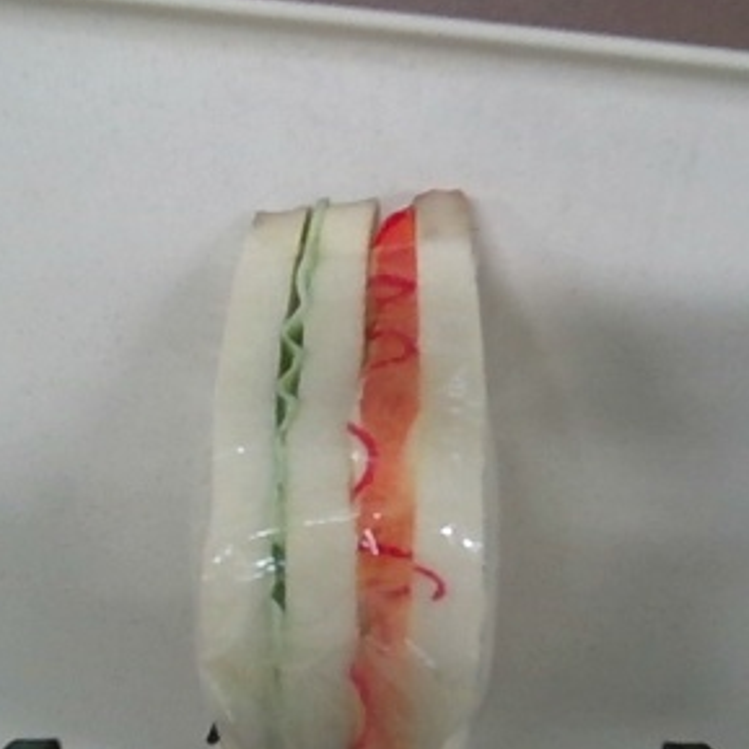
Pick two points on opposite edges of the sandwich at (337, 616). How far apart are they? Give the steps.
True size ≈ 4.9 cm
Edges: (198, 616), (493, 616)
Size in the image = 493 − 198 = 295 px
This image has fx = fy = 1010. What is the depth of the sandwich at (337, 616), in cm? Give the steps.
Depth = focal length × true size ÷ size in the image = 1010 × 4.9 ÷ 295 = 16.8 cm
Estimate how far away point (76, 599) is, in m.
0.245
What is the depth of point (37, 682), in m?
0.252
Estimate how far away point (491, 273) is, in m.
0.220
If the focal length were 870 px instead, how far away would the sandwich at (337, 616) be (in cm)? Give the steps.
Depth = focal length × true size ÷ size in the image = 870 × 4.9 ÷ 295 = 14.5 cm
